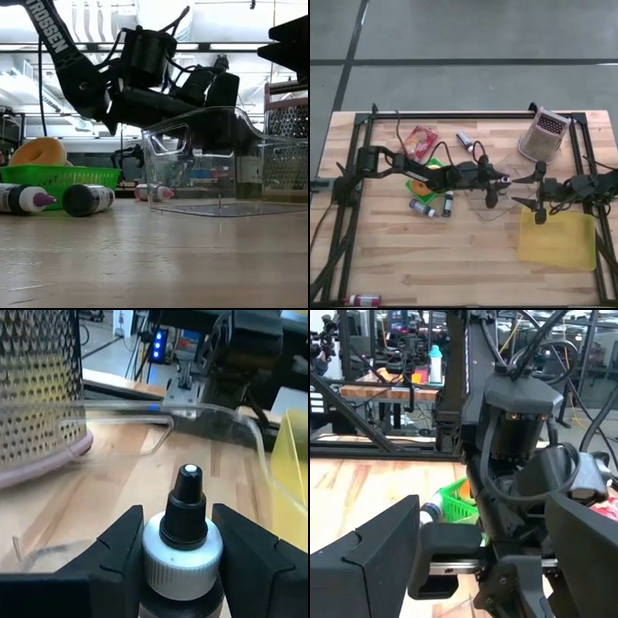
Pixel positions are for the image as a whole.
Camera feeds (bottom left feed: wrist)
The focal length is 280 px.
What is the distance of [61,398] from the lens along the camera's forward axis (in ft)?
0.790

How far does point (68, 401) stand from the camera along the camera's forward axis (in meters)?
0.249

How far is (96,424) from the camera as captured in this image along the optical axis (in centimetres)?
36.5

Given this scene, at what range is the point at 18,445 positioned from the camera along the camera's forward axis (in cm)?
22.3

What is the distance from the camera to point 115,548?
0.226 feet

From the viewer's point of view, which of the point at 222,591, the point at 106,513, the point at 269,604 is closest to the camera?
the point at 269,604

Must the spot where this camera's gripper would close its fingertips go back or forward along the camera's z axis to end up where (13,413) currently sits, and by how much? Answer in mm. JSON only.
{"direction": "forward", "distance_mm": 102}

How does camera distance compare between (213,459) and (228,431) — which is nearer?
(213,459)

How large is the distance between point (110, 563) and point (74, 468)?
0.231 metres

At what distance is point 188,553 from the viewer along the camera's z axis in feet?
0.269

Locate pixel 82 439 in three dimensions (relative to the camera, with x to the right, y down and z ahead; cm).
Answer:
(-7.4, -2.5, 28.7)

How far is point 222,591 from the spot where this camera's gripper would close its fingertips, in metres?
0.032

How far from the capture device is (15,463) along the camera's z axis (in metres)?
0.226

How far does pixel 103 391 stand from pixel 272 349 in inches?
9.67

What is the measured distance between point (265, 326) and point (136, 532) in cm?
32.1

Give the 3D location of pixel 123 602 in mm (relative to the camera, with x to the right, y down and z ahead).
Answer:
(-7, 29, 58)

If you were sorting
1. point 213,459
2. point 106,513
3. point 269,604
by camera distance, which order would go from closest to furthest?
1. point 269,604
2. point 106,513
3. point 213,459

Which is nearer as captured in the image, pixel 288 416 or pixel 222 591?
pixel 222 591

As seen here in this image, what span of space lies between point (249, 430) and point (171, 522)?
1.107 ft

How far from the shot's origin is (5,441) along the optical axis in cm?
21.4

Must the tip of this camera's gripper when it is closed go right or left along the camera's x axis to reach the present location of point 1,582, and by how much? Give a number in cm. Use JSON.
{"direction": "left", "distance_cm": 3.0}

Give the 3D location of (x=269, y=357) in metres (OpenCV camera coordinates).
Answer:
(0.137, -0.126, 0.327)

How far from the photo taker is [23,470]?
23.1 centimetres

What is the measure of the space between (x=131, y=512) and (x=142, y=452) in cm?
23.4

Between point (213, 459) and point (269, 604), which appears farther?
point (213, 459)

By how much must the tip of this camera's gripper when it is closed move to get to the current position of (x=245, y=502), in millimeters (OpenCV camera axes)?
(83, 19, 175)

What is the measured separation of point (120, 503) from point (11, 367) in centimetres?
13.7
